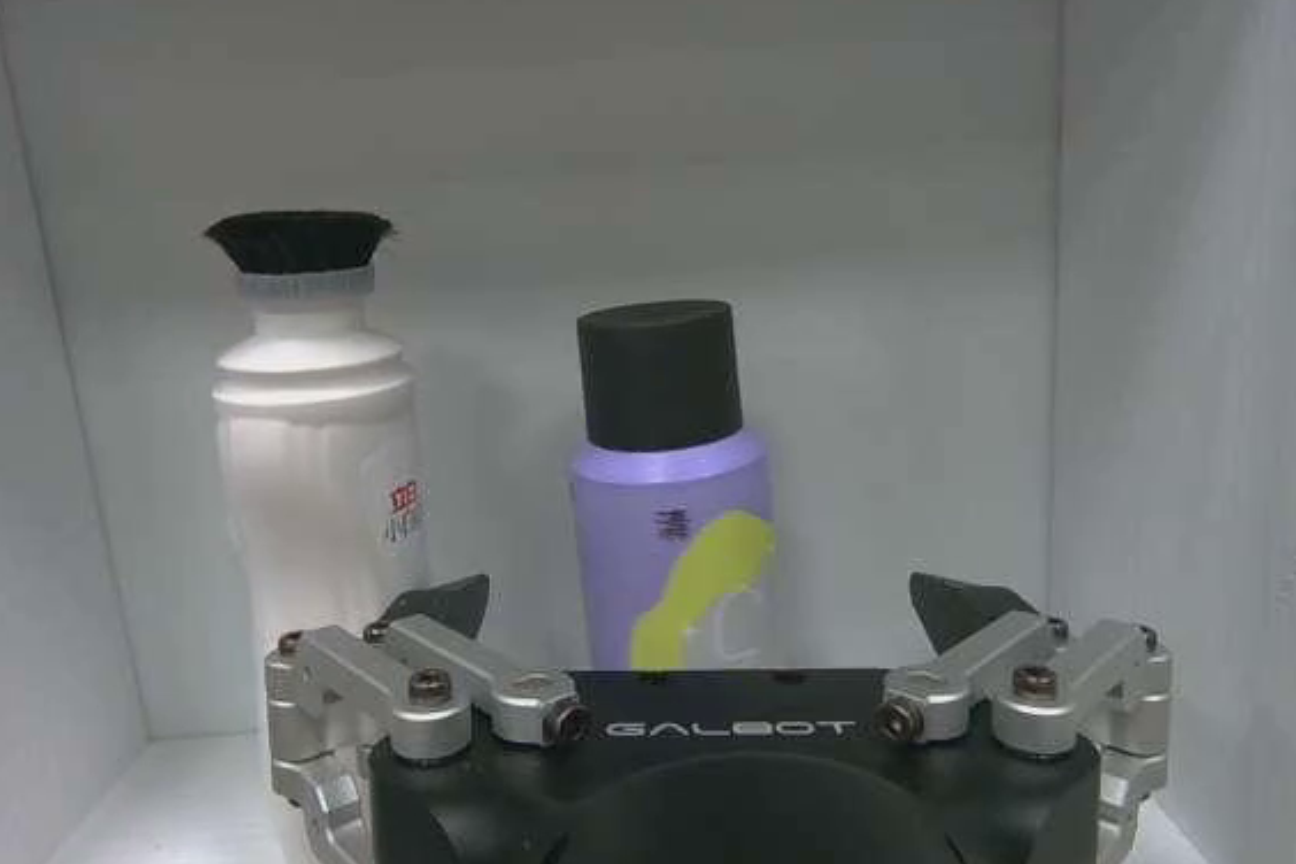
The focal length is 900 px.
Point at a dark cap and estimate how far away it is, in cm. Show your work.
Location: (658, 361)
Endpoints: (585, 383), (736, 369)
Apparent span = sqrt((736 - 585)^2 + (383 - 369)^2) = 152 px
Real span: about 3.2 cm
Distance from the camera = focal length * real span / apparent span = 900 * 3.2 / 152 = 18.9 cm
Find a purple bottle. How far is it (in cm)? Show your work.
Location: (674, 492)
Endpoints: (572, 490), (767, 481)
Apparent span = sqrt((767 - 572)^2 + (490 - 481)^2) = 195 px
Real span: about 4.1 cm
Distance from the camera = focal length * real span / apparent span = 900 * 4.1 / 195 = 18.9 cm
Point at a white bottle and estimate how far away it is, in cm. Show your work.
Location: (315, 394)
Endpoints: (222, 455), (416, 437)
Apparent span = sqrt((416 - 222)^2 + (455 - 437)^2) = 195 px
Real span: about 3.8 cm
Distance from the camera = focal length * real span / apparent span = 900 * 3.8 / 195 = 17.5 cm
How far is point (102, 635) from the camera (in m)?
0.238
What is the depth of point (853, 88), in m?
0.229
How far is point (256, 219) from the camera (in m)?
0.172
